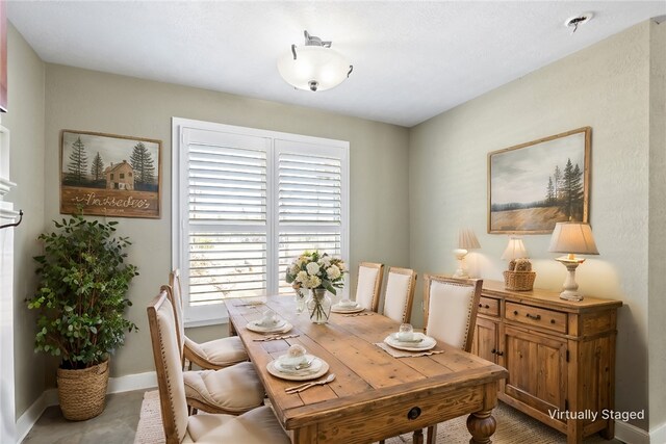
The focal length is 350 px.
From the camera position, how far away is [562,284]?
2.70 m

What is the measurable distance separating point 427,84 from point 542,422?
9.27 ft

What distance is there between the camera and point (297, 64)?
85.4 inches

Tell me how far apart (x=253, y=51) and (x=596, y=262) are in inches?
115

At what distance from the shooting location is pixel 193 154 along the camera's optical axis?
3324 mm

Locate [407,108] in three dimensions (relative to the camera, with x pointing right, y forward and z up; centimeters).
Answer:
(81, 385, 123)

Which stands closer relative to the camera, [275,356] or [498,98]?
[275,356]

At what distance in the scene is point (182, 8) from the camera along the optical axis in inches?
85.4

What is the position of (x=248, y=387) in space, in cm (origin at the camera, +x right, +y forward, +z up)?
(-44, 186, -87)

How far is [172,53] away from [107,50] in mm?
467

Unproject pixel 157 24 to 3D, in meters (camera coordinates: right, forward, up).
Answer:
(-1.15, 2.33, 1.30)

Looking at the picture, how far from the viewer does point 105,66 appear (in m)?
2.91

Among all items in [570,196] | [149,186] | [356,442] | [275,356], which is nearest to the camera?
[356,442]

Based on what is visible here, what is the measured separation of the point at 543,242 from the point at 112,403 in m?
3.69

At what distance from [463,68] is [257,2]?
172cm

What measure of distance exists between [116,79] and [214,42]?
45.5 inches

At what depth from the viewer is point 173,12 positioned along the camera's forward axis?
2.21 m

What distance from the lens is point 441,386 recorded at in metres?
1.38

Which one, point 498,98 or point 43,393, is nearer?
point 43,393

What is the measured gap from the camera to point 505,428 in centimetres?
246

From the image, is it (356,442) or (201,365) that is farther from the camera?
(201,365)

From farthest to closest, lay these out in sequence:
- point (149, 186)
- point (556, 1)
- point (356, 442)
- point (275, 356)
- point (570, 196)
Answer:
point (149, 186) > point (570, 196) > point (556, 1) > point (275, 356) > point (356, 442)

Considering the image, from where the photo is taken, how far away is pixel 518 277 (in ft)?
8.74
